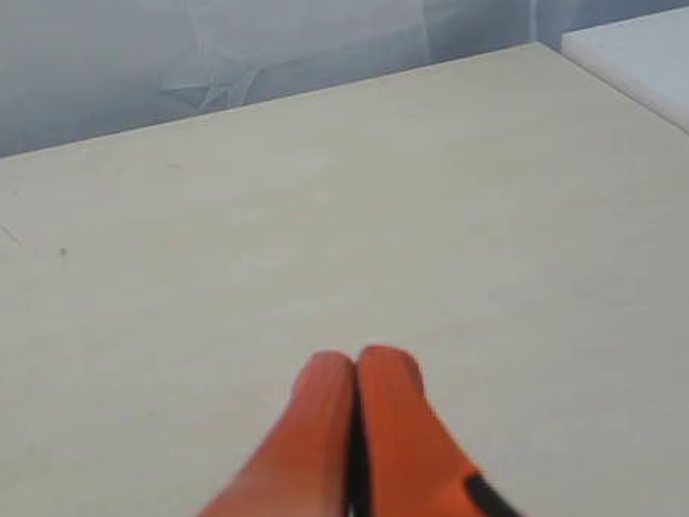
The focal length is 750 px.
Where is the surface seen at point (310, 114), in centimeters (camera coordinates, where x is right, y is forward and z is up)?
(-2.9, 63.4, 12.2)

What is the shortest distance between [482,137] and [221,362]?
0.286 meters

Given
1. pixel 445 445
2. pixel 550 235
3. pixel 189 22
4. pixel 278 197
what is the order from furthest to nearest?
pixel 189 22 > pixel 278 197 > pixel 550 235 > pixel 445 445

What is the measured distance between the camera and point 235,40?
69.7 centimetres

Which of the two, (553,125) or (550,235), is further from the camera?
(553,125)

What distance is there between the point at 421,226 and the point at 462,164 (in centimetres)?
8.4

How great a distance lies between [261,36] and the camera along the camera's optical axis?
27.60 inches

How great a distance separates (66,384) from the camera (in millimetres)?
390

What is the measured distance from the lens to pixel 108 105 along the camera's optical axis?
70.5 centimetres

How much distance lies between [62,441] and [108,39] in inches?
16.68

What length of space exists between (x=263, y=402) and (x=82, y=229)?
0.715 ft

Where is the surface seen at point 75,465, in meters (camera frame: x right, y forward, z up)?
(-0.118, 0.347, -0.091)

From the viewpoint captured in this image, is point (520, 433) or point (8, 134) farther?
point (8, 134)

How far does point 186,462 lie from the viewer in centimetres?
34.1

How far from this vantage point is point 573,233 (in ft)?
1.500

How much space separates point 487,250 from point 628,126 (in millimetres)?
191

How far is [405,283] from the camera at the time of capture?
0.431 metres

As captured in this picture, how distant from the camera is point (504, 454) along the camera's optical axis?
33.0 cm

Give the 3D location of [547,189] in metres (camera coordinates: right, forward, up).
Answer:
(0.135, 0.500, 0.046)

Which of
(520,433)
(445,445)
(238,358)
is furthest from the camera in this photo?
(238,358)

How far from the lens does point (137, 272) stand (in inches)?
18.22

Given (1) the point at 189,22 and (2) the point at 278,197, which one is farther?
(1) the point at 189,22

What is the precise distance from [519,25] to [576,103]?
0.201 meters
